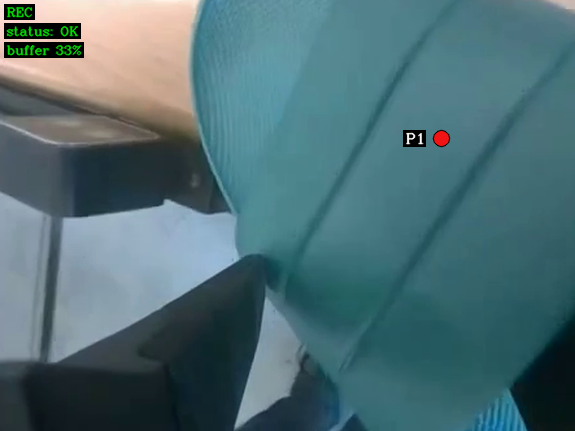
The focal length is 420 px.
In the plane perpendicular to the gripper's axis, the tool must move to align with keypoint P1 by 0.8 centimeters right and 3.9 centimeters up.
